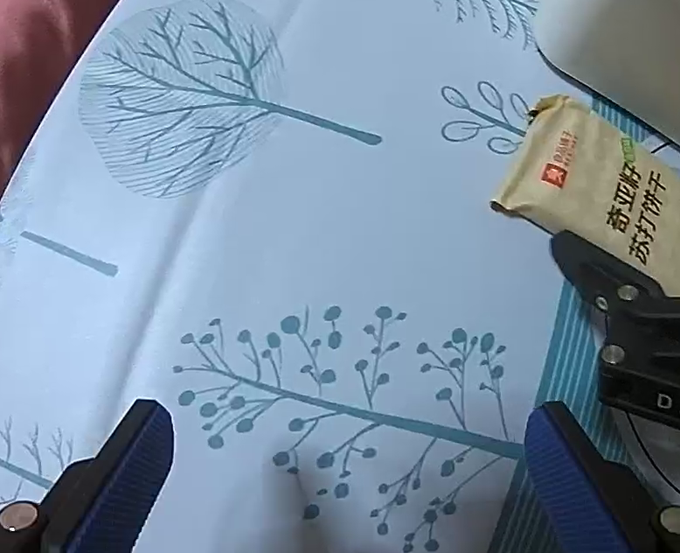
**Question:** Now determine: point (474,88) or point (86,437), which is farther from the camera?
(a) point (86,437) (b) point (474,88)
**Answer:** b

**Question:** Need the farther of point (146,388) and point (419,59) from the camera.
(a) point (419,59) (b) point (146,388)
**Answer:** a

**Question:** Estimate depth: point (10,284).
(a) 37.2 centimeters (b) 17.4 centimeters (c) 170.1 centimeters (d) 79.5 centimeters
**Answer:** b

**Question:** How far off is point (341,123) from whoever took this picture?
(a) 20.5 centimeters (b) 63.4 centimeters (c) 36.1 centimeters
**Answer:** a

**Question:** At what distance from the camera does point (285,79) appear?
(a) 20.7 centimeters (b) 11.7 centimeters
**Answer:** a

